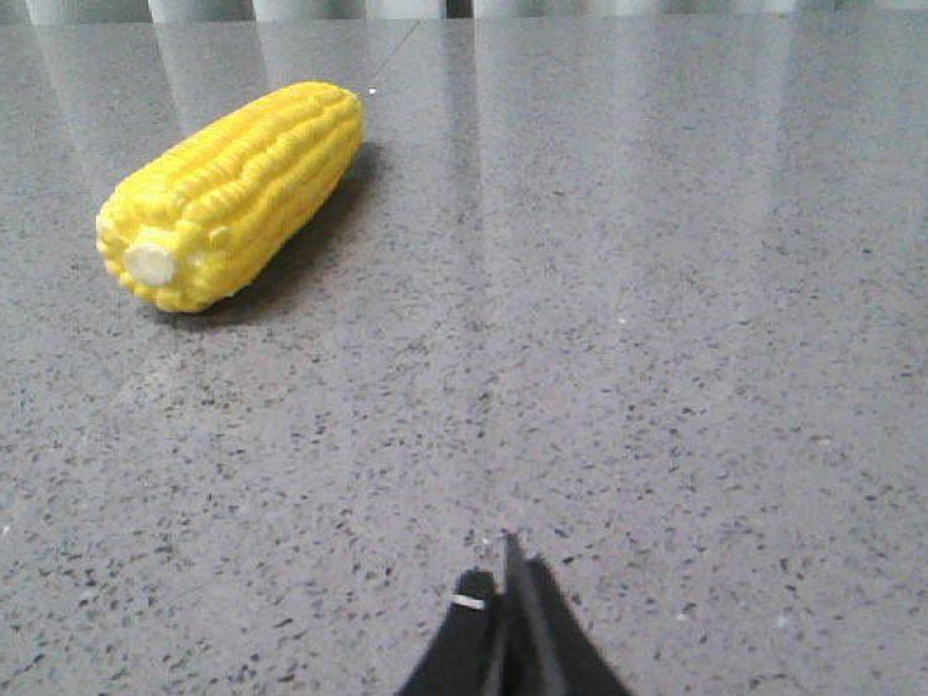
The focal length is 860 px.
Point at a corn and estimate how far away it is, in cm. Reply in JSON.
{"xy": [191, 227], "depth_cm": 26.2}
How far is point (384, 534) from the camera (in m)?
0.20
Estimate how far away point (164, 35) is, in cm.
66.8
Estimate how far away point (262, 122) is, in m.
0.31
